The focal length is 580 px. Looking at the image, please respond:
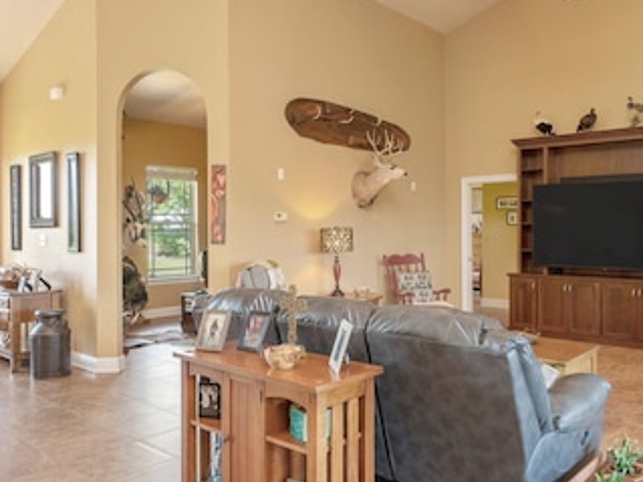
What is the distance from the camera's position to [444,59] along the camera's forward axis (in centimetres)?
824

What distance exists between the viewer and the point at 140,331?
7.90 m

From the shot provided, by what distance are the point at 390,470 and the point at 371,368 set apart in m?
0.73

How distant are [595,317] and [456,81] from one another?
3.84 m

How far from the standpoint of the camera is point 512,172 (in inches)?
297

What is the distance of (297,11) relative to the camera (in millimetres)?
6080

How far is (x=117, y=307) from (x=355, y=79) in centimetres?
360

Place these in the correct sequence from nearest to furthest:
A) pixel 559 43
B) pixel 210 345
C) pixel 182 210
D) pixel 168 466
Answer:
pixel 210 345
pixel 168 466
pixel 559 43
pixel 182 210

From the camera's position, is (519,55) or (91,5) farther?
(519,55)

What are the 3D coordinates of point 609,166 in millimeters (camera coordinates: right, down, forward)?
(3515, -905, 6661)

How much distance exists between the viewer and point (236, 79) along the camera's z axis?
5435mm

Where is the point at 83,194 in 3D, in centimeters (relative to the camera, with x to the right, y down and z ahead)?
(-226, -44, 585)

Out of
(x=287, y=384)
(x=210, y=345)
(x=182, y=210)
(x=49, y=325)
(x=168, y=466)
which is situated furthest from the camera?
(x=182, y=210)

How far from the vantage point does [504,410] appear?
7.32 ft

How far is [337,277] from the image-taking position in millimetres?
6318

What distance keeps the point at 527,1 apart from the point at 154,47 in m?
4.76

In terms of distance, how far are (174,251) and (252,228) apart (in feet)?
13.1

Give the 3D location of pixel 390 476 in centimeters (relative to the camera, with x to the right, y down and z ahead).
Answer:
(35, 117, 282)

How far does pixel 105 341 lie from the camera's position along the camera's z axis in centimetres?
570

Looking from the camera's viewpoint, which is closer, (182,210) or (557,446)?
(557,446)

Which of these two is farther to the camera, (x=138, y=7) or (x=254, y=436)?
(x=138, y=7)

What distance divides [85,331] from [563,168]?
18.9ft

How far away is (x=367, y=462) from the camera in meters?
2.44
